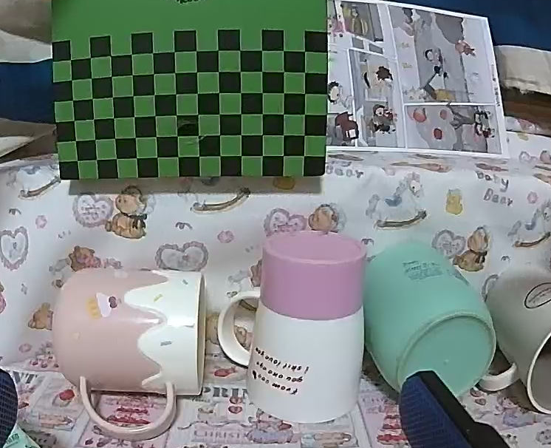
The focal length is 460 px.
Which is the closer of the two, point x=111, y=137 or point x=279, y=231? Tell me briefly.
Checking point x=111, y=137 against point x=279, y=231, the one with less depth is point x=111, y=137.
When you look at this picture and think about how far things are from the camera, which would you say is nearer, point x=505, y=194 or point x=399, y=100? Tell me briefly.
Of point x=505, y=194 and point x=399, y=100, the one in front from the camera's view is point x=505, y=194.
Please determine whether point x=112, y=46 is closer to the camera than point x=376, y=177. Yes or no?
Yes.
what is distance of point x=507, y=345 to the camera
Tell me briefly.
Along the camera's viewing axis, point x=507, y=345 is 11.7 in out.
How far is point x=507, y=345 from point x=112, y=46? Tell me briefly.
The distance of point x=507, y=345 from point x=112, y=46 is about 13.3 in.
Work out how far point x=376, y=177 is from point x=399, y=100. Tell me briefly.
Point x=376, y=177 and point x=399, y=100 sit about 5.3 in from each other.
